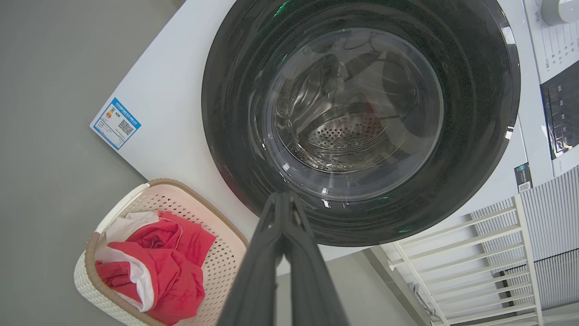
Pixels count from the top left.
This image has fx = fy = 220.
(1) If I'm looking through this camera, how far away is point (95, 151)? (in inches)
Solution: 17.5
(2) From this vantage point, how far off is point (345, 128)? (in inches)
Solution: 16.1
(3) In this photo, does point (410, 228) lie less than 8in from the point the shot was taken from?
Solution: No.
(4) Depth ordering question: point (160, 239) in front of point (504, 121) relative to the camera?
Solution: No.
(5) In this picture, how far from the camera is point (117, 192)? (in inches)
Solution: 17.4
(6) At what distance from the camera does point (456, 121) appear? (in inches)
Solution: 12.4
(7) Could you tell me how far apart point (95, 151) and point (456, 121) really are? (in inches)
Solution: 25.9
